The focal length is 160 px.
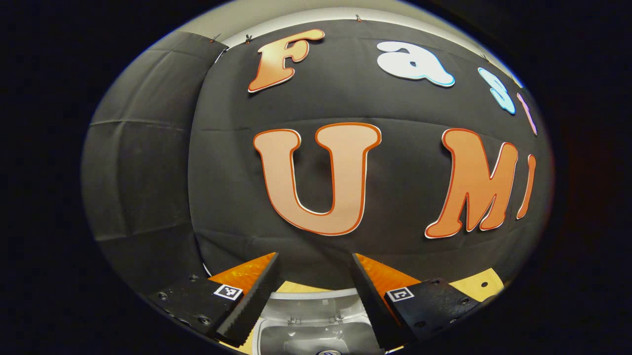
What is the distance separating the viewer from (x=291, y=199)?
0.456 metres

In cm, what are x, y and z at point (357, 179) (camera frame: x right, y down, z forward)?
(9.8, 0.0, 36.5)

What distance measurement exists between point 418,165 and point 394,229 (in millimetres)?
198

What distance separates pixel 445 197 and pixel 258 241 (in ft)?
2.006

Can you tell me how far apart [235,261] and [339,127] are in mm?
690

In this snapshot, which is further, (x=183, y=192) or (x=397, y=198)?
(x=183, y=192)

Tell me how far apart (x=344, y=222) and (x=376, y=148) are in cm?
23.1

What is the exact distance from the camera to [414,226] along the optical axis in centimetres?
34.9

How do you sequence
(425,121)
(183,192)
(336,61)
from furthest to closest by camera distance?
(183,192), (336,61), (425,121)

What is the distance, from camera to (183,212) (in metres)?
0.452

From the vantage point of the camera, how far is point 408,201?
1.135 ft

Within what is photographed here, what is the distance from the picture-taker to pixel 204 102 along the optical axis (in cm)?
47.1

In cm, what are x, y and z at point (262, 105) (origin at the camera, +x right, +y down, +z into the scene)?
(-18.0, -28.3, 45.7)

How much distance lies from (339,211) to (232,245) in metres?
0.451

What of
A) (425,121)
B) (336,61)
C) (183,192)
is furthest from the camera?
(183,192)

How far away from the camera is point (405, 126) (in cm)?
32.4

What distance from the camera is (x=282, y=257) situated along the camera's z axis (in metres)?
0.494

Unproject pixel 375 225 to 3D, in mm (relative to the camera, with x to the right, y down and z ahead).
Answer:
(157, 139, 383)

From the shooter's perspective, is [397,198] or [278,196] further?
[278,196]

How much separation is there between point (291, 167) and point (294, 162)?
0.056 feet

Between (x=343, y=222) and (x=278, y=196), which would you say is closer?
(x=343, y=222)

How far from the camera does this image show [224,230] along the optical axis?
1.645 feet

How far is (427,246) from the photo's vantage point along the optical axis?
0.344 metres
